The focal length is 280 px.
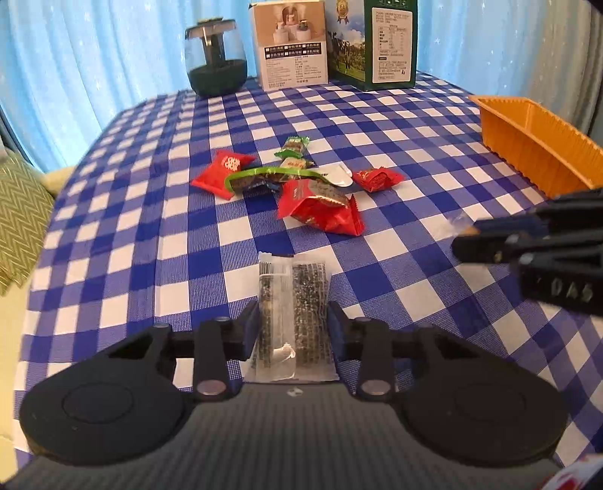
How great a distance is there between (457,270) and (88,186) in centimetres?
44.2

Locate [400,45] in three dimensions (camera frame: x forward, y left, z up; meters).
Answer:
(0.409, -0.199, 0.363)

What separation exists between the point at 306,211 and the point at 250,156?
0.14m

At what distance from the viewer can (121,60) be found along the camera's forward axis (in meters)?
0.65

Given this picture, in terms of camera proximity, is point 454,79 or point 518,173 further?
point 454,79

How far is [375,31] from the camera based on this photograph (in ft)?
1.25

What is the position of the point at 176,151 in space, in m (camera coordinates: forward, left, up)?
(0.342, 0.156, 0.117)

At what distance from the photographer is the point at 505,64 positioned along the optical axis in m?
0.64

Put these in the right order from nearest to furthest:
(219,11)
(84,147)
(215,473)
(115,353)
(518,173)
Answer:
(215,473) → (115,353) → (518,173) → (219,11) → (84,147)

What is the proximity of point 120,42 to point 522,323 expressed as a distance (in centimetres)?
108.5

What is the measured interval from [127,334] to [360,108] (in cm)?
42.1

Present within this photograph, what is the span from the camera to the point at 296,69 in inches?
18.90

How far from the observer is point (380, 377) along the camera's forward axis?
0.06 m

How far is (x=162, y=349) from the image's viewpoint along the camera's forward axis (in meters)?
0.07

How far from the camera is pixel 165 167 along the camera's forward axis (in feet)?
1.04

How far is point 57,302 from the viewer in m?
0.19

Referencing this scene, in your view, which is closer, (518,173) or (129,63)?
(518,173)

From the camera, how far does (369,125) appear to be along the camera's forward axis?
35.7cm

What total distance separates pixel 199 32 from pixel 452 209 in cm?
53.0

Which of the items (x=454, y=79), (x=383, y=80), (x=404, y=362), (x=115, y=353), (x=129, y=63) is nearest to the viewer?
(x=115, y=353)

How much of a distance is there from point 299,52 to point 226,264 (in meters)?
0.45

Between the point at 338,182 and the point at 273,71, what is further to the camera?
the point at 273,71

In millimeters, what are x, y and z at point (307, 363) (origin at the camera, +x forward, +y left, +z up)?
(133, -7, -63)
